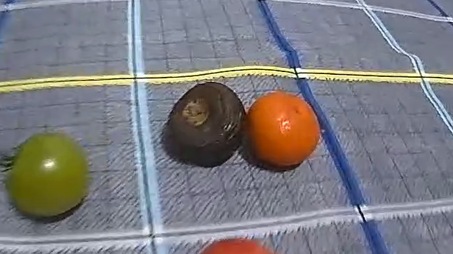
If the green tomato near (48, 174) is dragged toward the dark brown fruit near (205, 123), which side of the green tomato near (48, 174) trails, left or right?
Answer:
Left
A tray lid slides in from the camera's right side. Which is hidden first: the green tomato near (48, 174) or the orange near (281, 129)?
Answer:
The orange
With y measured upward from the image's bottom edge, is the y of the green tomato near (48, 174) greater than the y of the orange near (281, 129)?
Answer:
No
